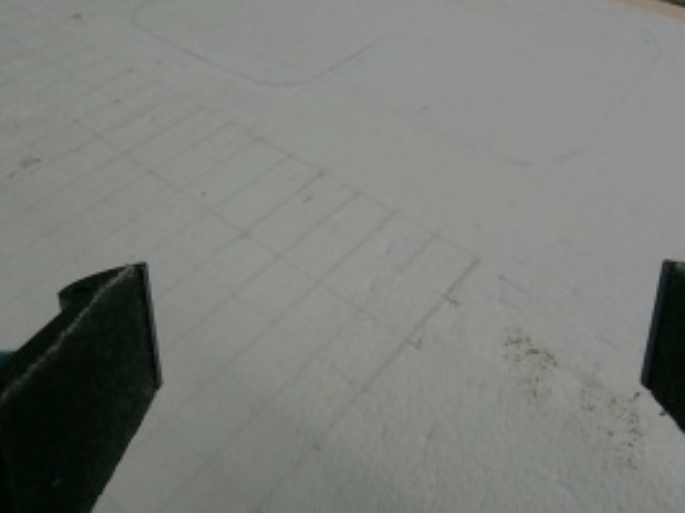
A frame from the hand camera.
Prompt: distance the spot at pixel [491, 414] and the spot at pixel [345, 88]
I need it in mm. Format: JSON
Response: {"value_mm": 188}

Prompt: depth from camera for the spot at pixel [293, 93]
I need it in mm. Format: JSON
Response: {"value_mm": 289}

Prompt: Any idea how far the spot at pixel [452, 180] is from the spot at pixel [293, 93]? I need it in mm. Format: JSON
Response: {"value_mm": 100}

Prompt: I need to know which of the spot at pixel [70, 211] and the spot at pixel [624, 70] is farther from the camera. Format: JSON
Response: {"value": "spot at pixel [624, 70]"}

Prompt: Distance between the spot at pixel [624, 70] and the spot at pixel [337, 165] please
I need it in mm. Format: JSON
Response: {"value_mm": 181}

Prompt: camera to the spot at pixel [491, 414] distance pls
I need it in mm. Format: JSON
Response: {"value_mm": 170}

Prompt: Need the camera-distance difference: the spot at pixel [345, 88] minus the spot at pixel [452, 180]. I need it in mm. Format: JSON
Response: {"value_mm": 48}

